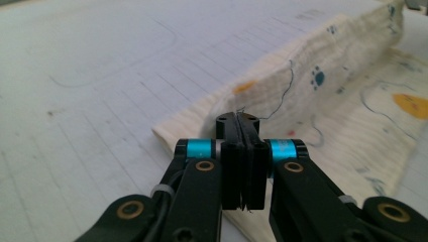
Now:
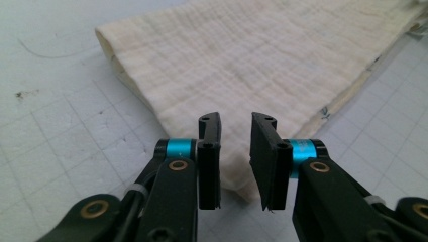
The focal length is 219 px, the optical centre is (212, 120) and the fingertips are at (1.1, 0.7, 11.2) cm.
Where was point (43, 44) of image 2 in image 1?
[67, 78]
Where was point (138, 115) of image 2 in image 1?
[136, 122]
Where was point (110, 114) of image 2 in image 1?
[115, 123]
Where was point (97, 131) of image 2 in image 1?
[105, 135]
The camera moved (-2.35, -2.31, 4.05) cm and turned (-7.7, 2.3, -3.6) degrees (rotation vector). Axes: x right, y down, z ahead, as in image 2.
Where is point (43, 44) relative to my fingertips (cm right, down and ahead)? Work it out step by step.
Same point in image 1: (67, 78)
Lens distortion: small
Without the rotation = (67, 78) rotated by (7.7, -2.3, 3.6) degrees = (52, 35)
Parallax in x = 52 - 43 = 9 px, too small to triangulate
Estimated depth ≈ 15.9 cm
Right of the camera = (x - centre x) · depth / focal length = (43 - 212) · 15.9 / 219 = -12.3 cm
Down from the camera = (y - centre y) · depth / focal length = (44 - 120) · 15.9 / 219 = -5.5 cm
From the fingertips = (right, down, depth) - fingertips = (-12.3, -5.5, 15.9) - (1.1, 0.7, 11.2) = (-13.4, -6.2, 4.7) cm
If I closed now, would that point be between the fingertips? no
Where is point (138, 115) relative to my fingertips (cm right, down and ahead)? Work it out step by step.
Same point in image 1: (136, 122)
Lens distortion: small
Without the rotation = (136, 122) rotated by (7.7, -2.3, 3.6) degrees = (126, 87)
Parallax in y = 87 - 115 = -28 px
Pixels from centre = 87 - 120 = -33 px
Depth = (focal length · move down - pixels from centre · move ahead) / parallax = (219 · (-2.31) - (-33) · 4.05) / (-28) = (-505.89 - (-133.65)) / (-28) = -372.24 / (-28) = 13.3 cm
Right of the camera = (x - centre x) · depth / focal length = (138 - 212) · 13.3 / 219 = -4.5 cm
Down from the camera = (y - centre y) · depth / focal length = (115 - 120) · 13.3 / 219 = -0.3 cm
From the fingertips = (right, down, depth) - fingertips = (-4.5, -0.3, 13.3) - (1.1, 0.7, 11.2) = (-5.6, -1.0, 2.1) cm
If I closed now, would that point be between the fingertips? no
